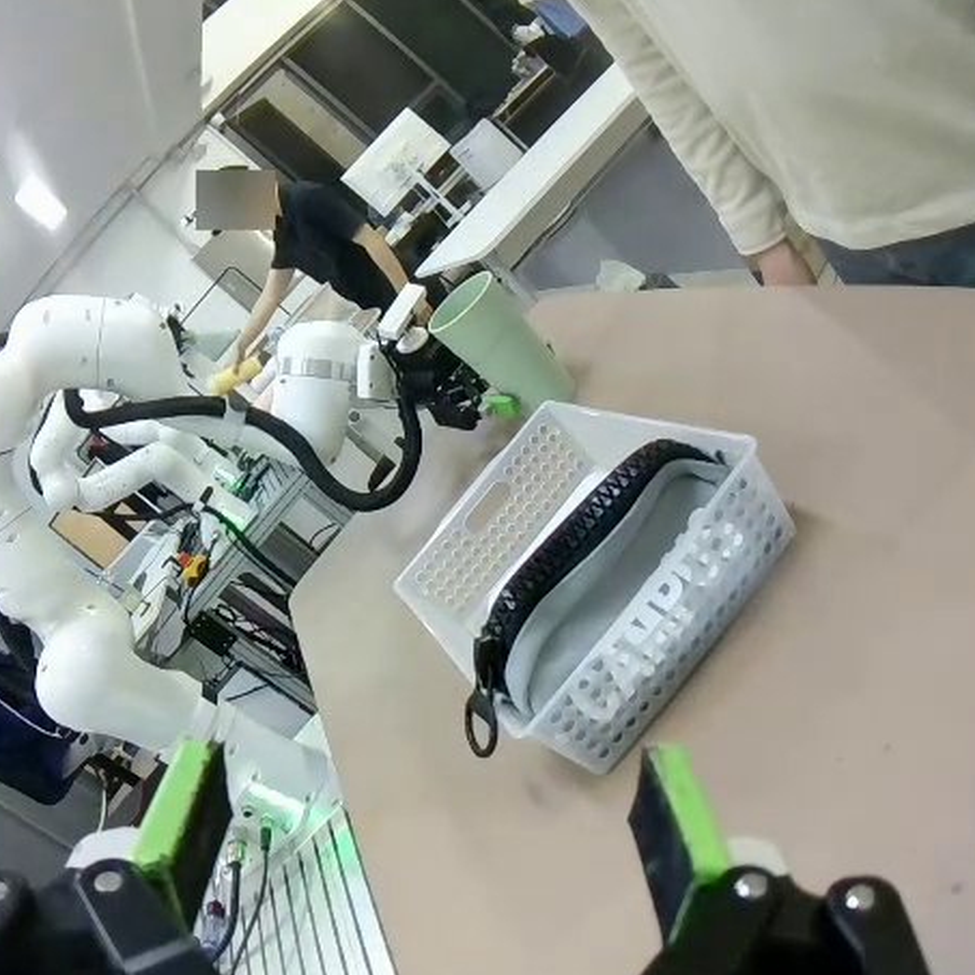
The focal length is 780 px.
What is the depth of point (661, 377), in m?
0.685
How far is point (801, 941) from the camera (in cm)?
8.6
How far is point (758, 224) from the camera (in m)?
0.654
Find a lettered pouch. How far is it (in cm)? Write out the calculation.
Position in the image: (608, 560)
Edges: (466, 718), (684, 446)
Apparent size = √((684 − 466)² + (718 − 446)²) = 349 px
Real size ≈ 20.6 cm
Depth = focal length × real size / apparent size = 780 × 20.6 / 349 = 46.0 cm
